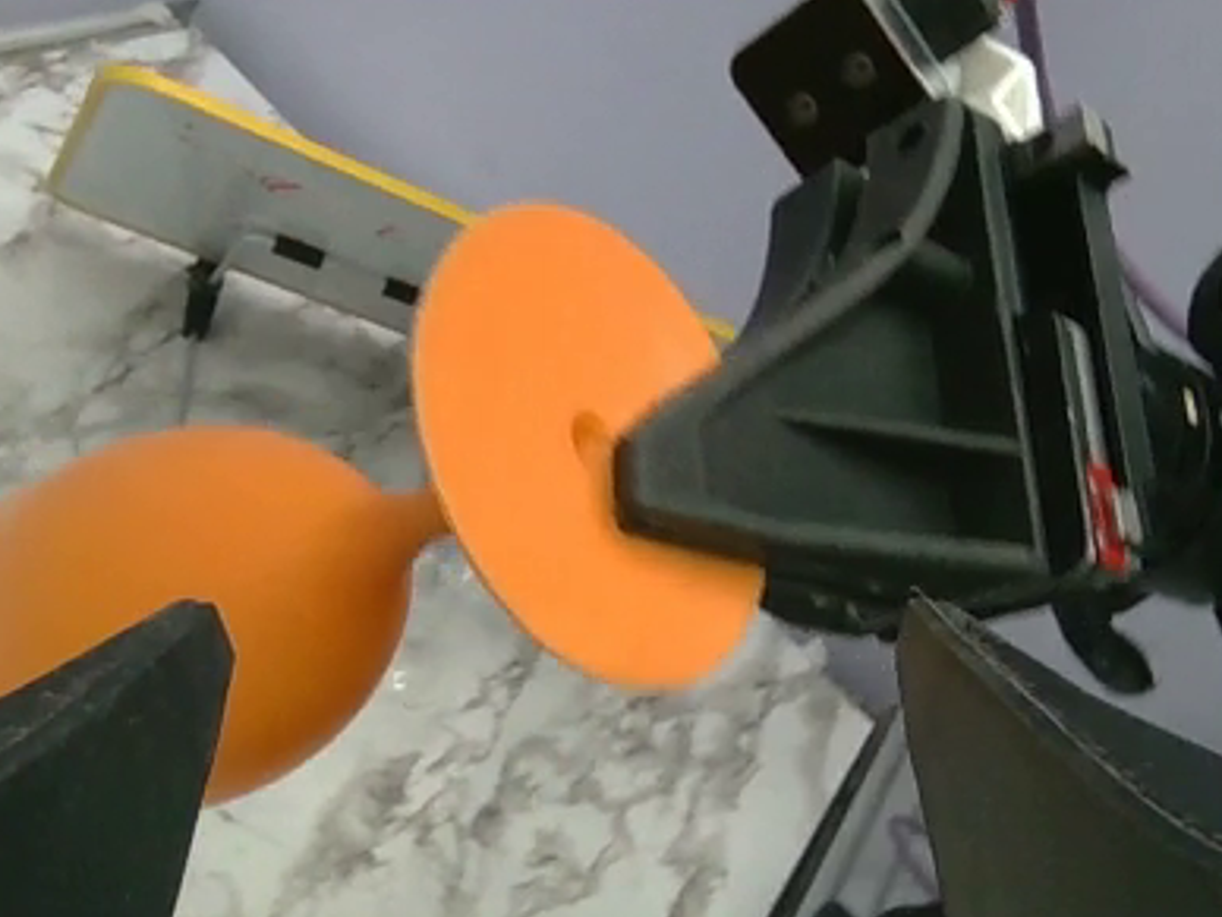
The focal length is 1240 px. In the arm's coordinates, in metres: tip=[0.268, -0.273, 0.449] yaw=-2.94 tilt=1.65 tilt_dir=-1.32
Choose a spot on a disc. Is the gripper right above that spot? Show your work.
Disc: pixel (555, 332)
Where the gripper would land: below the image
Gap right in the image ~ -0.003 m
Gap up in the image ~ 0.054 m
Image right, in the arm's axes = (cos(yaw), sin(yaw)) = (cos(-2.94), sin(-2.94)) = (-0.980, -0.200)
Image up, in the arm's axes = (-sin(yaw), cos(yaw)) = (0.200, -0.980)
Move = gap right * image right + gap up * image up = -0.003 * (-0.980, -0.200) + 0.054 * (0.200, -0.980) = (0.014, -0.052) m
New position = tip + move = (0.268, -0.273) + (0.014, -0.052) = (0.282, -0.325) m
Distance to move = sqrt(0.014**2 + (-0.052)**2) = 0.054 m
Lined up (within 0.02 m)? 0.054 >= 0.02, so no
